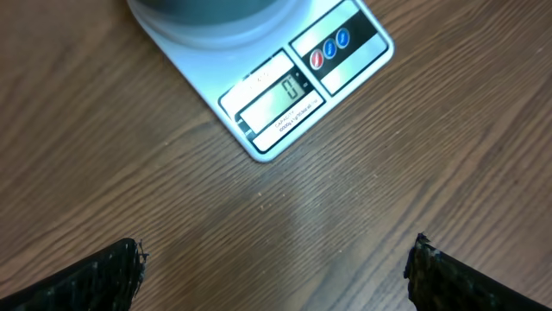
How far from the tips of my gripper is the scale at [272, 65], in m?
0.163 m
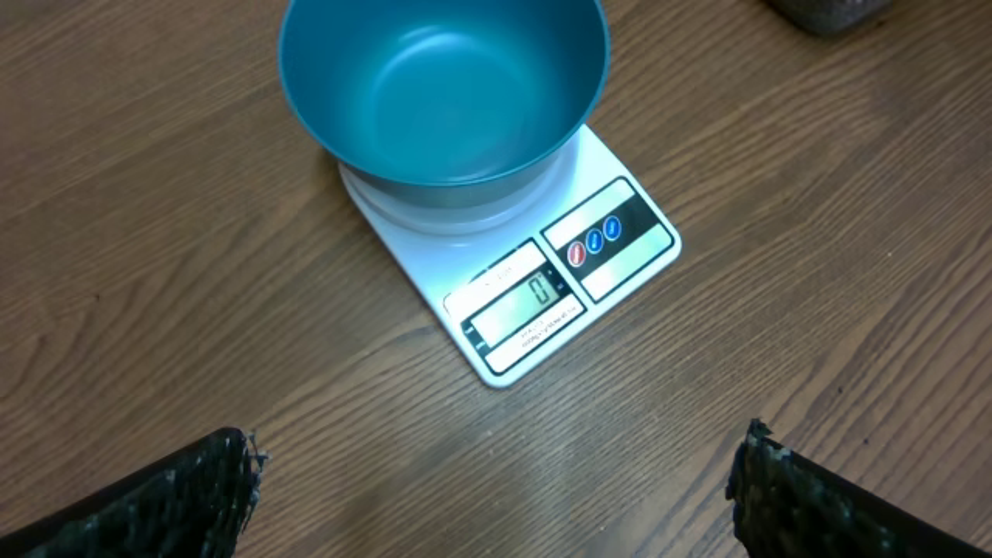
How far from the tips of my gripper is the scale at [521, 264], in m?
0.211 m
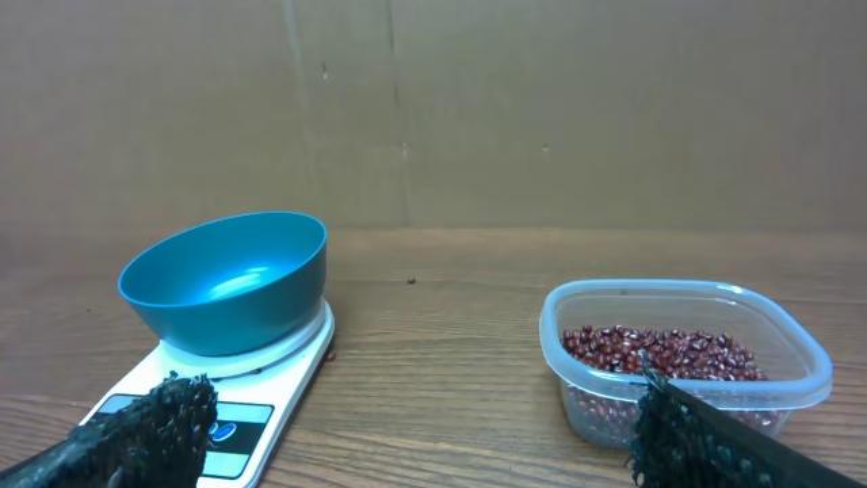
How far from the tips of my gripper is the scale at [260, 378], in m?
0.288 m
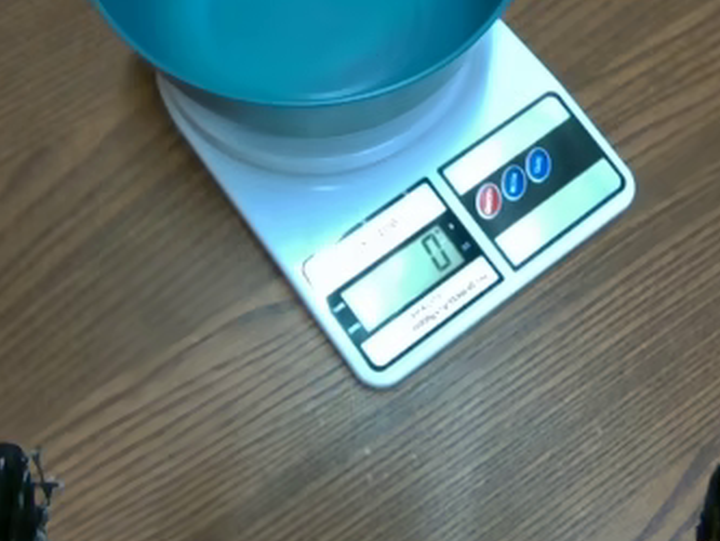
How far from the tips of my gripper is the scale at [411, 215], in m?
0.211 m
